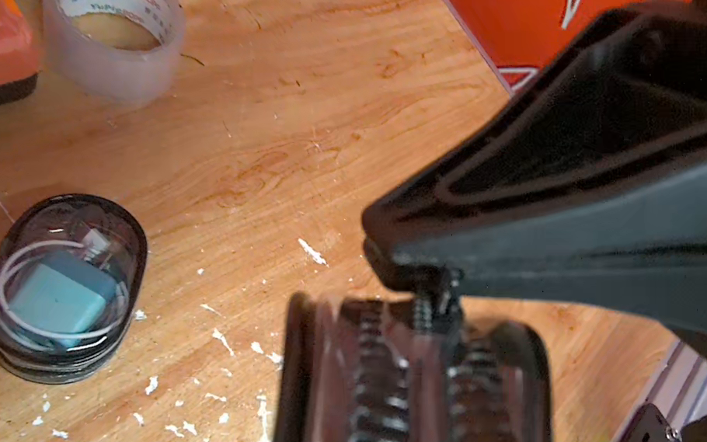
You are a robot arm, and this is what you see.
What depth does the camera see the spot at pixel [459, 58] at in centimetres? A rough figure will do. Just the number. -> 66
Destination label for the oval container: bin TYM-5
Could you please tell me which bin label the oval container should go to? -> The oval container should go to bin TYM-5.
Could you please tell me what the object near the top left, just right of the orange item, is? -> A roll of clear tape
From the camera, how far is the spot at pixel [315, 109] in centimetres? A rough figure will do. Just the number. -> 51
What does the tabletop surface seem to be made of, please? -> Wood, or a wood-look laminate
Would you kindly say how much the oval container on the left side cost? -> Sorry, the photo can't show its price.
Determine whether the point seen at [61, 293] or the spot at pixel [310, 266] is closer to the camera. -> point seen at [61, 293]
What is the depth value of the spot at pixel [71, 280] in centimetres? A rough figure will do. Just the number. -> 31
